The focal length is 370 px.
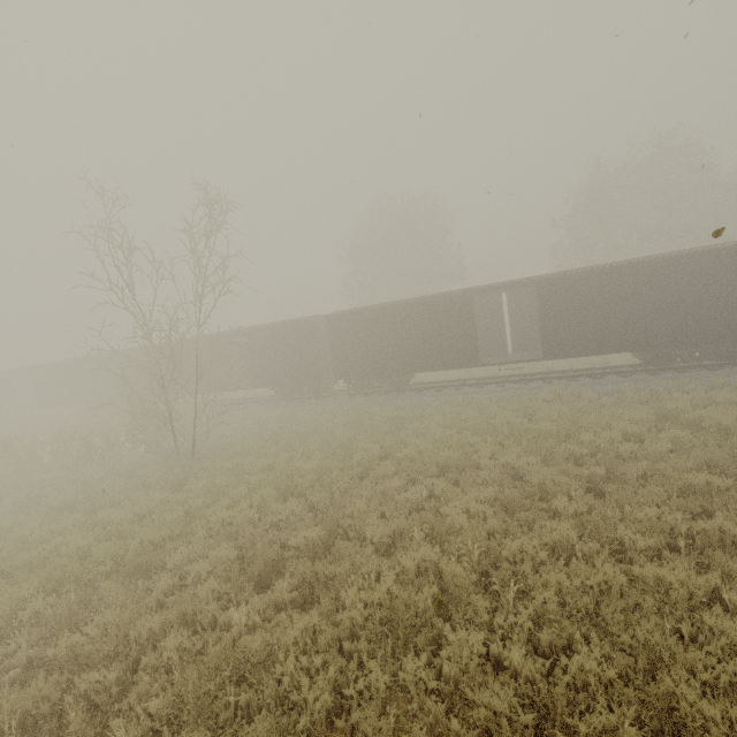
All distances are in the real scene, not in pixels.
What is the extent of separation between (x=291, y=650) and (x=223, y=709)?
38.3 inches

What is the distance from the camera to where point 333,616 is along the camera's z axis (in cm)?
536

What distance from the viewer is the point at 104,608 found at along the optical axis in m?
5.86

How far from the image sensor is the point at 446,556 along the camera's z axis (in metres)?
6.21

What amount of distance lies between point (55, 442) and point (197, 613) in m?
18.6

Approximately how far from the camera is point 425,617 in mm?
5109

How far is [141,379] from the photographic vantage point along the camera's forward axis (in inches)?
1038

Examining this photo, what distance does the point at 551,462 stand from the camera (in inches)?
369

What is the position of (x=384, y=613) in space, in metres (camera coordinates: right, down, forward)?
(0.20, 3.22, 4.85)

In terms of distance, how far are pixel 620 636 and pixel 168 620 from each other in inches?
244

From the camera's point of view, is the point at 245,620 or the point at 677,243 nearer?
the point at 245,620

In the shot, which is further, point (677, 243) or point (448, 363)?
point (677, 243)

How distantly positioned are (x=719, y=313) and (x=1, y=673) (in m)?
22.2

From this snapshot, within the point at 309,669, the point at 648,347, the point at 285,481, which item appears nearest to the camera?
the point at 309,669

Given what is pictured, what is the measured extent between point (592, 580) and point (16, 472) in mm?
20279

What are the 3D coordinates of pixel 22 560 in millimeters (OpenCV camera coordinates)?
(-7586, 4203, 8078)

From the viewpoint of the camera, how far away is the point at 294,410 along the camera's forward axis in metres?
21.1

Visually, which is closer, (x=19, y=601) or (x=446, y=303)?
(x=19, y=601)

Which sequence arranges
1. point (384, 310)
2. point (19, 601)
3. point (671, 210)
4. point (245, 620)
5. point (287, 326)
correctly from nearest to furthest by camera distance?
point (245, 620)
point (19, 601)
point (384, 310)
point (287, 326)
point (671, 210)

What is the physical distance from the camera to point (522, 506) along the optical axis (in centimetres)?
784

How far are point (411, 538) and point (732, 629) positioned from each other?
4280mm

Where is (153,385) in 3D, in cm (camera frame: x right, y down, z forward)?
(-1512, 118, 2594)

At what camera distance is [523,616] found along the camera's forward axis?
182 inches
